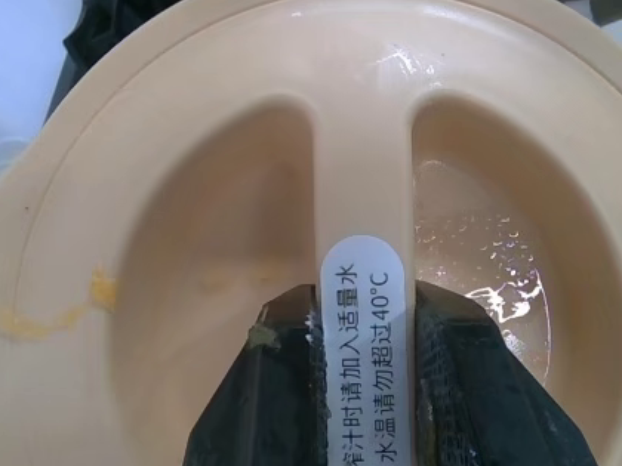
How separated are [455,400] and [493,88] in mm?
61

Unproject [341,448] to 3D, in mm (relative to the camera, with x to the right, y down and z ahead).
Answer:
(4, 32, 84)

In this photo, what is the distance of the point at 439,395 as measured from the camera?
0.074 meters

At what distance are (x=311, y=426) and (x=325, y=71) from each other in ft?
0.207

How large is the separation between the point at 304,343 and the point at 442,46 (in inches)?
2.39

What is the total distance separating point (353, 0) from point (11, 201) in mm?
72

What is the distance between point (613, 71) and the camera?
10.8 centimetres

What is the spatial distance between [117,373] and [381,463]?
48 millimetres

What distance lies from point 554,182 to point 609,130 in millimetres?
14

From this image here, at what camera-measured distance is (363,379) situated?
0.086m

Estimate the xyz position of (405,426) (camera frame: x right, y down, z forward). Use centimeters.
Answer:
(1.4, 2.9, 8.4)

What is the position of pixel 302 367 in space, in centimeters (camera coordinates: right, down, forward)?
(-0.1, 1.8, 7.8)

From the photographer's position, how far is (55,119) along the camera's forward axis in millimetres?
107

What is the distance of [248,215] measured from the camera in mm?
116

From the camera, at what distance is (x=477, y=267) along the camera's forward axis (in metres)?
0.115

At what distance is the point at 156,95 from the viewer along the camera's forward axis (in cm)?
10.7

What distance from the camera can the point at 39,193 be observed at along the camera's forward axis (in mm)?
104

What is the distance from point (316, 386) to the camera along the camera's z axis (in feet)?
0.249
